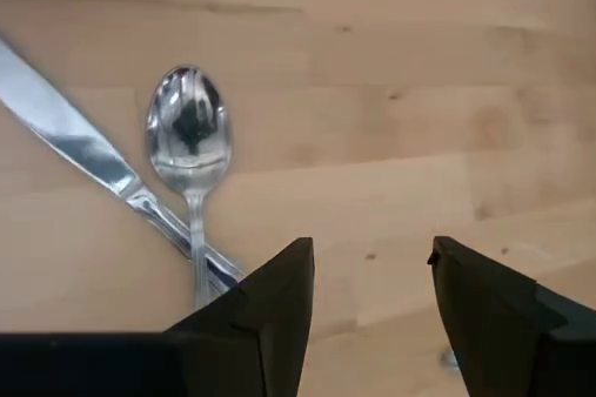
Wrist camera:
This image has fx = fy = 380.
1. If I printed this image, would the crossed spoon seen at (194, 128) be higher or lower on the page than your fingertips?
Higher
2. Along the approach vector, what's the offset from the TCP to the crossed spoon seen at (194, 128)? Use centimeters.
Around 7.6 centimeters
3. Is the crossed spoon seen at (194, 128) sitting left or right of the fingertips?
Left
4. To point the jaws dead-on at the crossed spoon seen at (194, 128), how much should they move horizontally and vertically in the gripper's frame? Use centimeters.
Left 7.4 centimeters / up 2.3 centimeters
